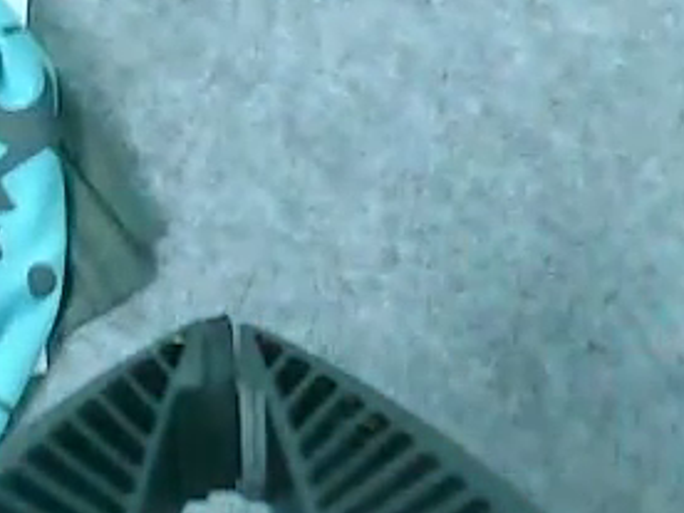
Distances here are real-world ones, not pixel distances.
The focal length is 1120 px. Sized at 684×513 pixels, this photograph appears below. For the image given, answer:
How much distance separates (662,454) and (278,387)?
0.887ft

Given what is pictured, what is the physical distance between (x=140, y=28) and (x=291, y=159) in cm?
6.7

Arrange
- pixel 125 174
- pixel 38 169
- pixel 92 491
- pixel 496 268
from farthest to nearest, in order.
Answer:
pixel 496 268 → pixel 125 174 → pixel 38 169 → pixel 92 491

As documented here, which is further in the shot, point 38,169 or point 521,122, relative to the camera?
point 521,122

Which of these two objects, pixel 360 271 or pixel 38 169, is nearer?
pixel 38 169

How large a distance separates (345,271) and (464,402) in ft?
0.18

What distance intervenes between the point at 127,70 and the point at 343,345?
0.11m

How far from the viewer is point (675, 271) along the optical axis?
383 mm

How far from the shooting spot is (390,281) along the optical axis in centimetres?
35.8

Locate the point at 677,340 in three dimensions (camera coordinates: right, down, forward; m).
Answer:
(0.110, 0.027, 0.376)

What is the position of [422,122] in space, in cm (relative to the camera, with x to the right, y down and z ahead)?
(2.7, -4.5, 37.5)

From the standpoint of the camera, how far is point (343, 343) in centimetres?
34.9

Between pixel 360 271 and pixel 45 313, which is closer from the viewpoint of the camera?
pixel 45 313

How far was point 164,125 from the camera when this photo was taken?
35.4 centimetres

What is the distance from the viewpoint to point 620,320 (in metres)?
0.37

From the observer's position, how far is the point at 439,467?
4.06 inches

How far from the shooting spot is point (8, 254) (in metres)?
0.30

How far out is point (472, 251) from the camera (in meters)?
0.37

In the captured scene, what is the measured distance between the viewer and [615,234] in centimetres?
38.1

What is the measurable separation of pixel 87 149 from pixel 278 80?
0.241 feet

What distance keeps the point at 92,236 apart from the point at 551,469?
0.514ft

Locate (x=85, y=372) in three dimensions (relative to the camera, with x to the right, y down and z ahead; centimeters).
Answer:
(-7.5, 3.4, 32.7)

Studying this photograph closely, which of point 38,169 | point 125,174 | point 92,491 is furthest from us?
point 125,174
